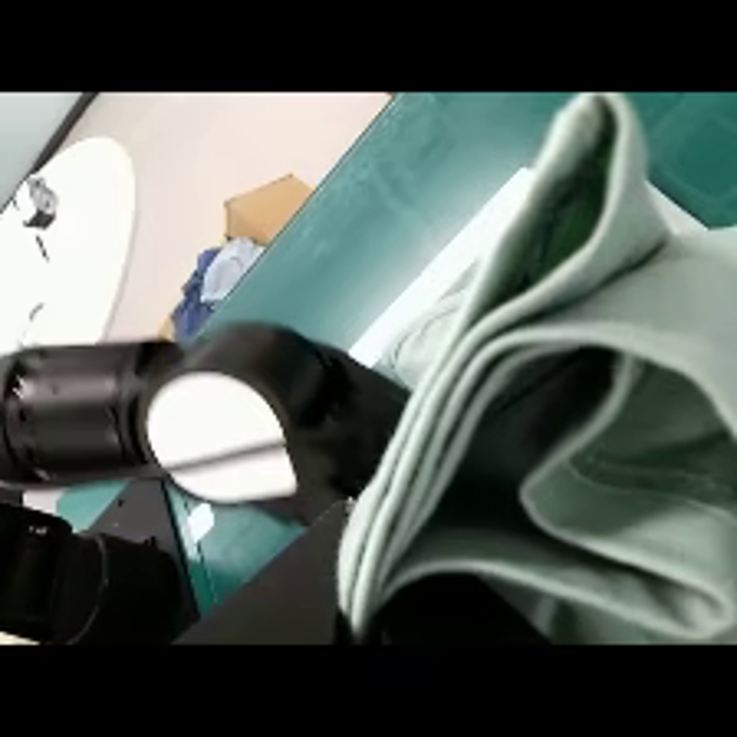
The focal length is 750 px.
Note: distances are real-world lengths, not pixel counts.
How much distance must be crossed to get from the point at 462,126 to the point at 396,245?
0.105 m

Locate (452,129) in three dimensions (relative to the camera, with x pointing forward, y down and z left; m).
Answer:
(0.603, -0.224, -0.106)

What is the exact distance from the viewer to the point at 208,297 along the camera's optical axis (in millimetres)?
1903

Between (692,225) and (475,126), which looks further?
(475,126)

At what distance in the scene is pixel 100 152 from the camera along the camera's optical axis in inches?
50.17

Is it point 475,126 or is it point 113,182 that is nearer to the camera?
point 475,126

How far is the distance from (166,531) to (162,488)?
50 millimetres

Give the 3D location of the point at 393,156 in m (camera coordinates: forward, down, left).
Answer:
(0.647, -0.217, -0.063)

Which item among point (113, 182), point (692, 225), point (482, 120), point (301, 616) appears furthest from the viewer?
point (113, 182)

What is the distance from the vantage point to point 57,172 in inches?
54.82

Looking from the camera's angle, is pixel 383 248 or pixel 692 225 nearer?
pixel 692 225

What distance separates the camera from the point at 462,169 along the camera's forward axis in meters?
0.579

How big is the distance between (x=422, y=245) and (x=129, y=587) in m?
0.355

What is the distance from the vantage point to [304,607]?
0.367 ft

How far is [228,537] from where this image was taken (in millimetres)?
624

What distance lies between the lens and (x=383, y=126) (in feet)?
2.199

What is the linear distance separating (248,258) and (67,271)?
73.6 cm

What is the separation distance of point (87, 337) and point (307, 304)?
0.519 m

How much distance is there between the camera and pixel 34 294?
4.181ft

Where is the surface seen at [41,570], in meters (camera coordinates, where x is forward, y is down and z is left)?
(0.564, 0.121, 0.208)

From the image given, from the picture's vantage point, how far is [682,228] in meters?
0.427

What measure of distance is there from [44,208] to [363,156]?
0.852 meters

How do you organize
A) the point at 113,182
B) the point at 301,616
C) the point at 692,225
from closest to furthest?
the point at 301,616, the point at 692,225, the point at 113,182
